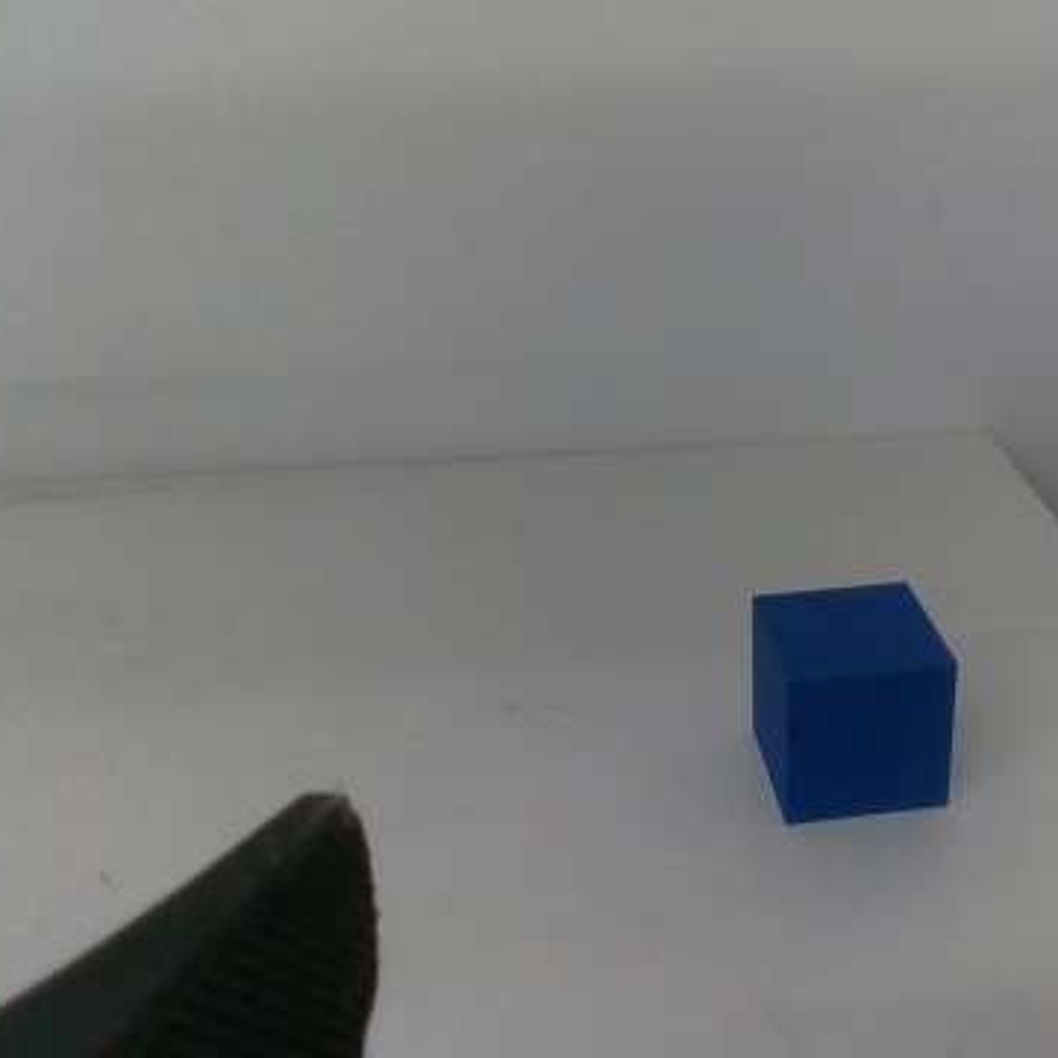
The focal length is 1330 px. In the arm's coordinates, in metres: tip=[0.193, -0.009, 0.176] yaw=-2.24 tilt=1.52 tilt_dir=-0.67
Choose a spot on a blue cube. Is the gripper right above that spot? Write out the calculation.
Blue cube: at (850, 659)
Going straight down, the gripper lands: below the picture
Offset right in the picture ≈ 0.032 m
Offset up in the picture ≈ 0.242 m
Picture right, in the arm's axes = (cos(yaw), sin(yaw)) = (cos(-2.24), sin(-2.24)) = (-0.620, -0.784)
Picture up, in the arm's axes = (-sin(yaw), cos(yaw)) = (0.784, -0.620)
Move = offset right * picture right + offset up * picture up = 0.032 * (-0.620, -0.784) + 0.242 * (0.784, -0.620) = (0.170, -0.175) m
Goal = tip + move = (0.193, -0.009) + (0.170, -0.175) = (0.363, -0.184) m
Length of the move = sqrt(0.170^2 + (-0.175)^2) = 0.244 m
Lined up (within 0.02 m)? 0.244 >= 0.02, so no
